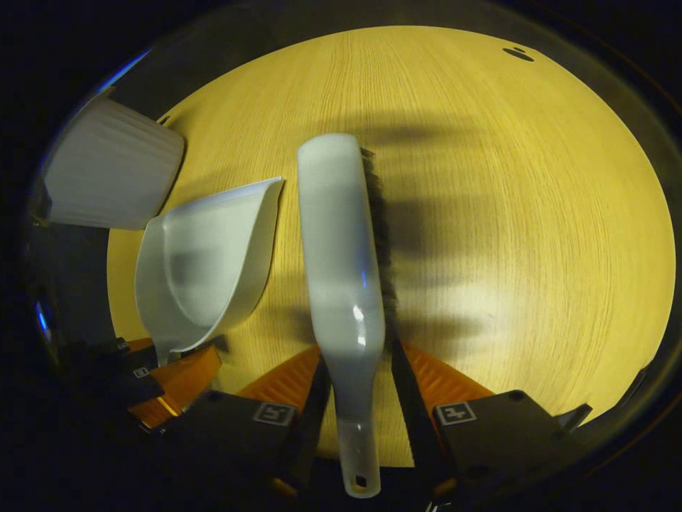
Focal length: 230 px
Input: Which is nearer to the camera, would you say: pixel (263, 167) or pixel (416, 185)?
Output: pixel (416, 185)
